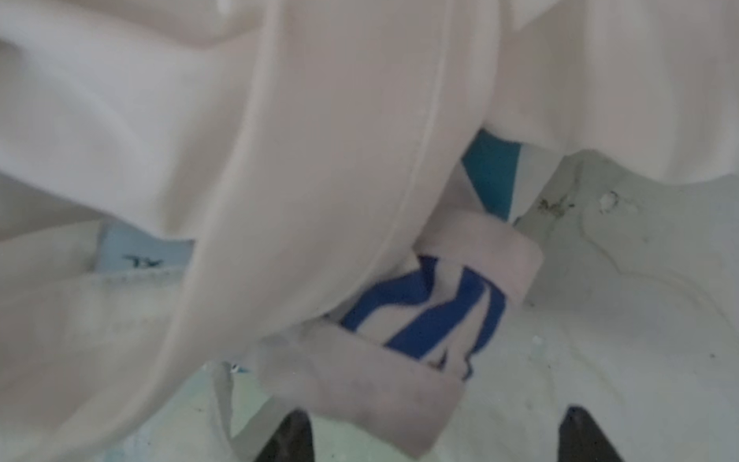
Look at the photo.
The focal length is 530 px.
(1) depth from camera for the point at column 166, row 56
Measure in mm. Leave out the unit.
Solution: 62
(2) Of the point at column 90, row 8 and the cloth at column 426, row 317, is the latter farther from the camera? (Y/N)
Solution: Y
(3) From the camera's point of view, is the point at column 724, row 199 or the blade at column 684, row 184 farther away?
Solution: not in the image
